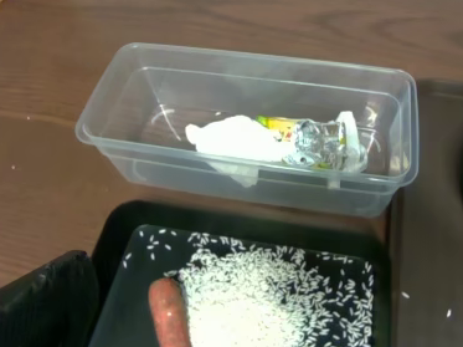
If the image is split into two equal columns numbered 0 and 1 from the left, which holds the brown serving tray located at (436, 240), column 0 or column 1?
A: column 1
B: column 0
A
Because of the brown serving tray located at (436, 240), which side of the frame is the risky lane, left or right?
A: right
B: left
A
